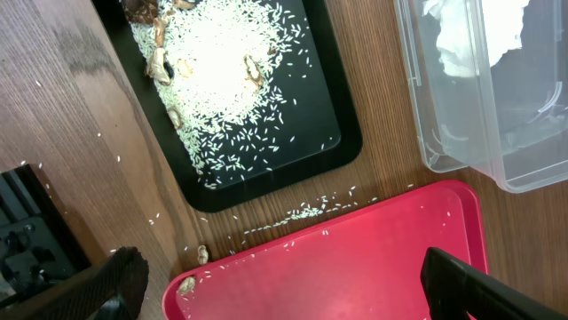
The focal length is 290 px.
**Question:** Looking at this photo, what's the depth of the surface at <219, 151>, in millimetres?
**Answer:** 315 mm

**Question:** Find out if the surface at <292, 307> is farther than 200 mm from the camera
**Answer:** Yes

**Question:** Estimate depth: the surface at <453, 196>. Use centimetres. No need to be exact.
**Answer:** 36 cm

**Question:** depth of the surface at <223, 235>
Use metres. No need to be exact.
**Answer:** 0.34 m

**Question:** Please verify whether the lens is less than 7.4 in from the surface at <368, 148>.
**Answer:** No

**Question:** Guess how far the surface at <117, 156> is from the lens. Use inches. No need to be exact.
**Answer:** 12 in

